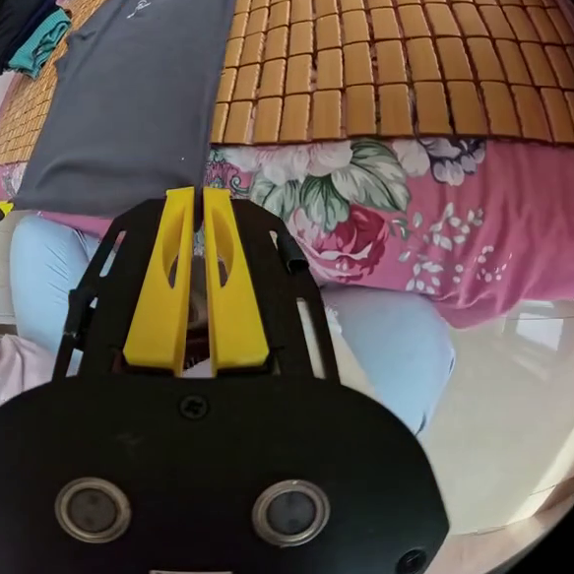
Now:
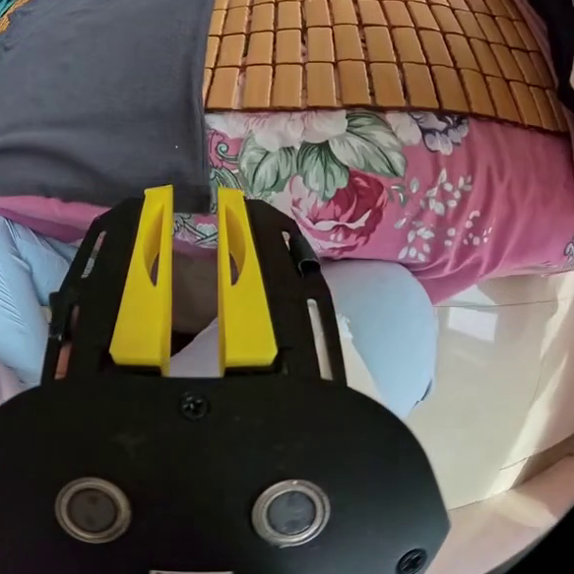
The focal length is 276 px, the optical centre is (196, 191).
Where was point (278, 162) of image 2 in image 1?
[283, 196]
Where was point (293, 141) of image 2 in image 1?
[298, 174]
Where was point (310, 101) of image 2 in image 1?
[315, 134]
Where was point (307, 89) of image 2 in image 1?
[313, 120]
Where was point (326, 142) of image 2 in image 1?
[328, 175]
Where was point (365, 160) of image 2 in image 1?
[366, 194]
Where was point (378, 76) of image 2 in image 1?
[386, 100]
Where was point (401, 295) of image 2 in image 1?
[404, 328]
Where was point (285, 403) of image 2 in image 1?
on the gripper
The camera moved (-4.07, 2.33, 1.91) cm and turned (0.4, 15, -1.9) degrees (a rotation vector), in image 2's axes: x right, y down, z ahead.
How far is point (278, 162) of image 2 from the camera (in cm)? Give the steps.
Same point in image 1: (283, 196)
Lens distortion: small
Corrected for the turn = (283, 196) rotated by (-0.4, -15, 1.9) degrees = (208, 199)
Shift in x = 208 - 278 = -70 px
Pixels from centre = 208 - 196 = 12 px
Depth = (focal length * move right - pixels from centre * move ahead) / shift = (276 * (-4.07) - 12 * 1.91) / (-70) = (-1123.32 - 22.92) / (-70) = -1146.24 / (-70) = 16.4 cm
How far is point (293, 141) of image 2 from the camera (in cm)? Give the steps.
Same point in image 1: (298, 174)
Lens distortion: small
Corrected for the turn = (298, 174) rotated by (-0.4, -15, 1.9) degrees = (222, 179)
Shift in x = 222 - 293 = -71 px
Pixels from centre = 222 - 196 = 26 px
Depth = (focal length * move right - pixels from centre * move ahead) / shift = (276 * (-4.07) - 26 * 1.91) / (-71) = (-1123.32 - 49.66) / (-71) = -1172.98 / (-71) = 16.5 cm
